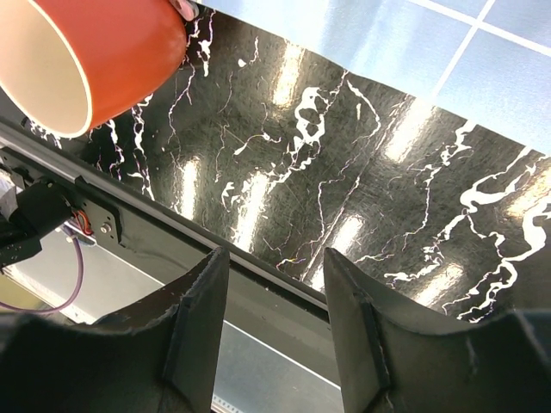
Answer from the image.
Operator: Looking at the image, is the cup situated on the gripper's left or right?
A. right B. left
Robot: B
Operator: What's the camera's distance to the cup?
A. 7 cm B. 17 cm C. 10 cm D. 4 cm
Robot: B
